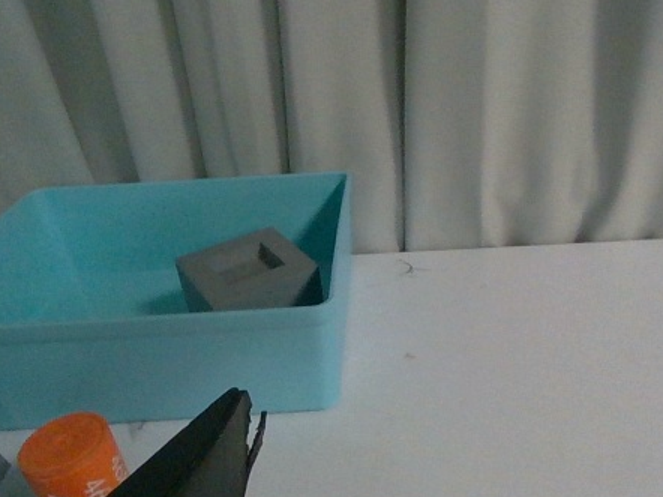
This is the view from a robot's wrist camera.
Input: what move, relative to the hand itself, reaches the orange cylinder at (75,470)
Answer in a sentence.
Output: The three-part move needed to put the fingertips on the orange cylinder at (75,470) is 195 mm left, 190 mm down and 144 mm forward.
